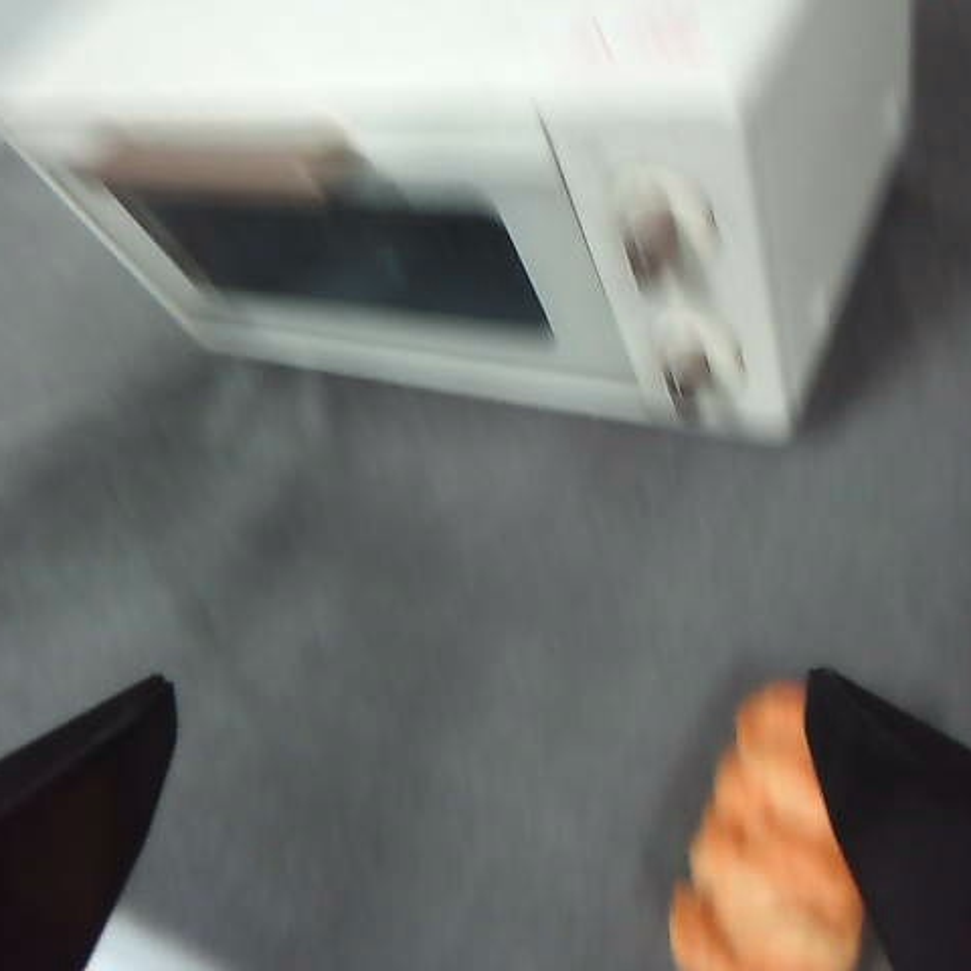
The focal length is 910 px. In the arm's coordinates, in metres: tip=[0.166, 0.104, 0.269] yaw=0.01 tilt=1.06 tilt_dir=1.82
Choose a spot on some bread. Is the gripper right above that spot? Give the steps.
Bread: pixel (769, 850)
Spot straight below the gripper: (750, 959)
Error right in the image ≈ 0.011 m
Error up in the image ≈ 0.030 m
Image right, in the arm's axes = (cos(yaw), sin(yaw)) = (cos(0.01), sin(0.01)) = (1.000, 0.010)
Image up, in the arm's axes = (-sin(yaw), cos(yaw)) = (-0.010, 1.000)
Move = error right · image right + error up · image up = 0.011 · (1.000, 0.010) + 0.030 · (-0.010, 1.000) = (0.011, 0.030) m
New position = tip + move = (0.166, 0.104) + (0.011, 0.030) = (0.177, 0.134) m
Distance to move = √(0.011² + 0.030²) = 0.032 m
Lined up (within 0.02 m)? 0.032 ≥ 0.02, so no
